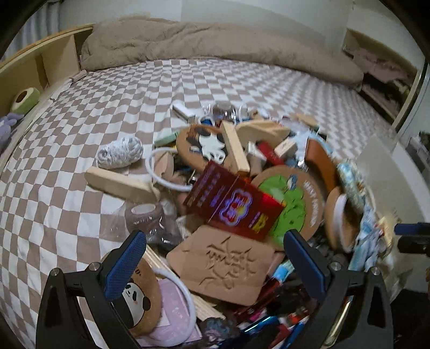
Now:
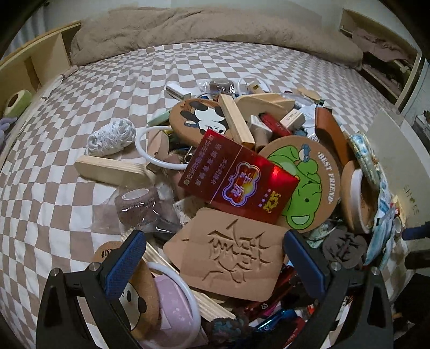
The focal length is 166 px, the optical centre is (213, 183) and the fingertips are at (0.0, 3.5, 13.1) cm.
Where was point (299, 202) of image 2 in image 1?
[285, 224]
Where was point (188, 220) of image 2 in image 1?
[188, 234]
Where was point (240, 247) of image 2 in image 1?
[232, 259]
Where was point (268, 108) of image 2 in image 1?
[265, 136]
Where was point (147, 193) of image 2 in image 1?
[154, 210]
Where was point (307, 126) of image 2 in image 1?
[299, 154]
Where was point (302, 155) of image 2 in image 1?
[289, 183]
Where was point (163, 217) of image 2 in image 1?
[168, 231]
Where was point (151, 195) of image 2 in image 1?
[159, 212]
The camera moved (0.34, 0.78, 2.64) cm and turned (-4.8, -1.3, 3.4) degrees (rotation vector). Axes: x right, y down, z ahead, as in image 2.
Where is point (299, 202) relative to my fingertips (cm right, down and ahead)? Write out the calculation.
In image 1: (285, 224)
Lens distortion: too large to triangulate
Estimated depth ≈ 13.8 cm
Right of the camera ≈ 8.0 cm
Down from the camera ≈ 1.7 cm
From the fingertips = (right, down, depth) - fingertips = (8.0, 1.7, 13.8) - (0.0, 3.5, 13.1) = (8.0, -1.8, 0.7) cm
Would closing now pinch that exact spot? no
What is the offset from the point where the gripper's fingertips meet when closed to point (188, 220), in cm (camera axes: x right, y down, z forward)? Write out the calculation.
In image 1: (188, 234)
Lens distortion: small
Corrected for the turn = (188, 234) rotated by (4.8, 1.3, -3.4) degrees = (195, 220)
Shift in x = 195 - 188 = 7 px, too small to triangulate
Estimated depth ≈ 15.4 cm
Right of the camera = (x - centre x) · depth / focal length = (188 - 213) · 15.4 / 166 = -2.3 cm
Down from the camera = (y - centre y) · depth / focal length = (220 - 183) · 15.4 / 166 = 3.4 cm
From the fingertips = (right, down, depth) - fingertips = (-2.3, 3.4, 15.4) - (0.0, 3.5, 13.1) = (-2.3, -0.1, 2.3) cm
Would closing now pinch that exact spot? no
